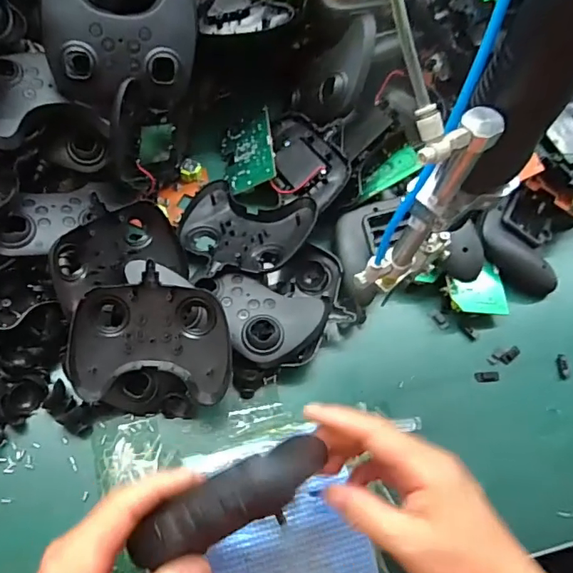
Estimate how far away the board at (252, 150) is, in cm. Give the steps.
Edges: (243, 118), (252, 190)
Physical size ~ 7.2 cm
Size in pixels = sqrt((252 - 243)**2 + (190 - 118)**2) = 73 px
Focal length ~ 500 px
Distance from the camera = focal length * physical size / size in pixels = 500 * 7.2 / 73 = 49.3 cm
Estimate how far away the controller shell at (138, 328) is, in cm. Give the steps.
Edges: (66, 346), (231, 346)
Physical size ~ 12.9 cm
Size in pixels = 231 - 66 = 165 px
Distance from the camera = focal length * physical size / size in pixels = 500 * 12.9 / 165 = 39.1 cm
